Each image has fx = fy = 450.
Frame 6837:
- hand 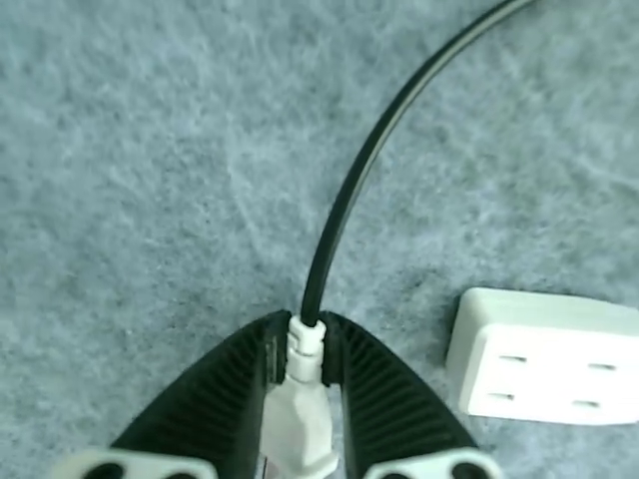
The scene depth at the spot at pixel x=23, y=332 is 13.0 cm.
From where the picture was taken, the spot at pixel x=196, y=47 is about 10.3 cm away.
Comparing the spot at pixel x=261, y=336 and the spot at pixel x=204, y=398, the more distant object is the spot at pixel x=261, y=336.
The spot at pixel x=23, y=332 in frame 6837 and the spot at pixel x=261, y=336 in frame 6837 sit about 7.5 cm from each other.
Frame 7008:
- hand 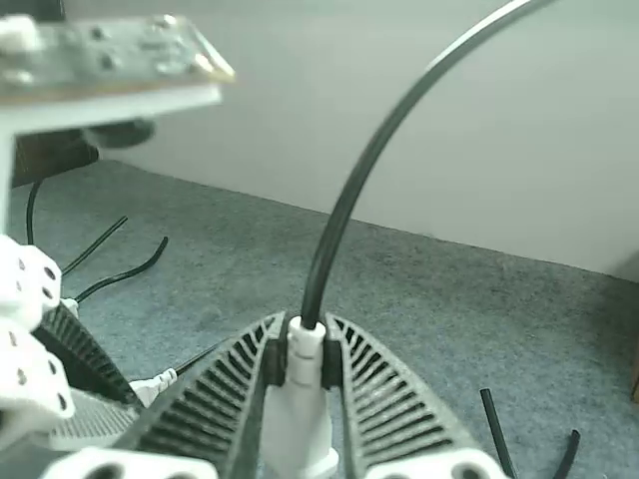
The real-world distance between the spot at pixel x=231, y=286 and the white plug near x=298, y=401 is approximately 28.8 cm.
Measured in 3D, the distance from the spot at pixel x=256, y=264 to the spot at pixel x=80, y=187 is 33.1 cm.
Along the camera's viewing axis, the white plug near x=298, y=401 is 11.5 cm out.
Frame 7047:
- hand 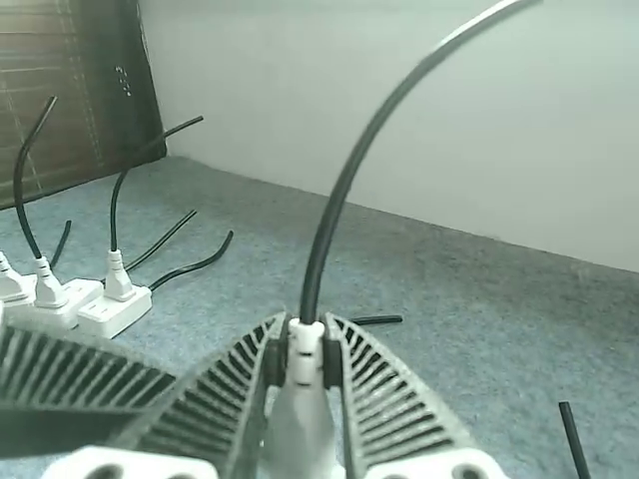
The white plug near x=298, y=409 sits 11.5 cm from the camera.
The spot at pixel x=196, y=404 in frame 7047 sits 8.7 cm from the camera.
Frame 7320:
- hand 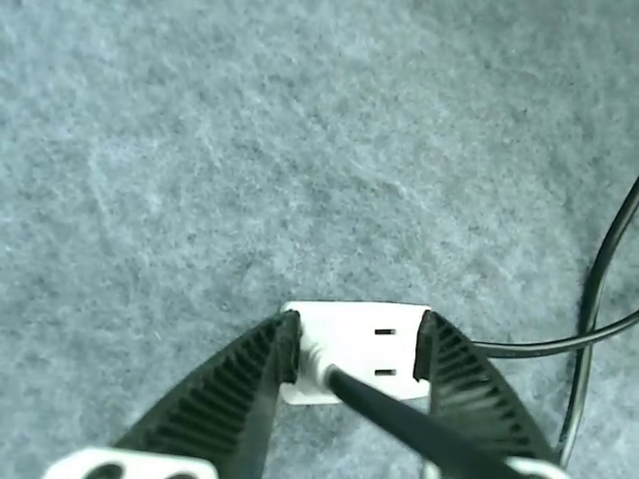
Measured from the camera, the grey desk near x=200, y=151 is 15.2 cm away.
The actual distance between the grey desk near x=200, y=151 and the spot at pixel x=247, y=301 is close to 5.3 cm.
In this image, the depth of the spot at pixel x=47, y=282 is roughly 13.6 cm.
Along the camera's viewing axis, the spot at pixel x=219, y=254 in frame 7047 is 43.9 cm out.
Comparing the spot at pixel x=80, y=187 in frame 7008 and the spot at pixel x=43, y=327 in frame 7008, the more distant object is the spot at pixel x=80, y=187 in frame 7008.
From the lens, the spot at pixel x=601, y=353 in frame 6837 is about 10.8 cm away.
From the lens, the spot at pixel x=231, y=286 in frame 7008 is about 39.2 cm away.
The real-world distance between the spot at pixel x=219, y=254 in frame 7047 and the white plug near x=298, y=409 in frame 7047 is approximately 34.0 cm.
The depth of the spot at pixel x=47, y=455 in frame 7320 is 13.0 cm.
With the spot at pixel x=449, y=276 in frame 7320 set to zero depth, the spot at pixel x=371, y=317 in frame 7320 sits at -3.3 cm.
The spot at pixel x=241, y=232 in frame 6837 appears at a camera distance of 11.9 cm.
